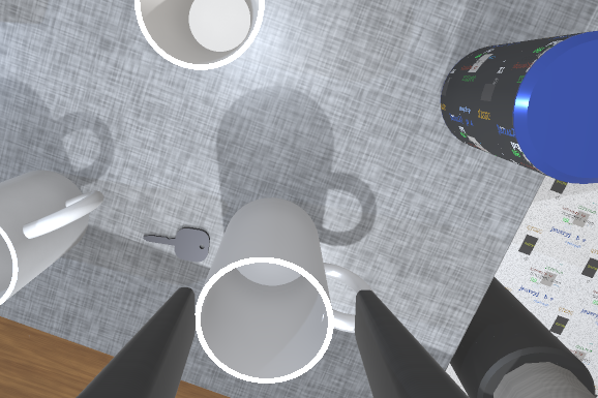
find the forward offset of the cup at (199, 1) from the fingertips along the gripper's pointing direction
Options: 28.0 cm | 18.8 cm | 12.7 cm
Answer: 18.8 cm
How much should the end effector move right or left, up or down, and forward or back to get to the can at (530, 104)?
Options: 12.1 cm left; 6.3 cm down; 7.9 cm forward | 12.1 cm right; 6.3 cm down; 7.9 cm forward | 12.1 cm right; 6.3 cm up; 7.9 cm forward | 12.1 cm left; 6.3 cm up; 7.9 cm forward
Answer: 12.1 cm right; 6.3 cm up; 7.9 cm forward
how far is the hand from the key at (185, 243) at the finger tips
Options: 21.4 cm | 42.9 cm | 86.0 cm | 10.7 cm
Answer: 21.4 cm
Is the cup at (199, 1) leftwards compared to the claw?
Options: Yes | No
Answer: Yes
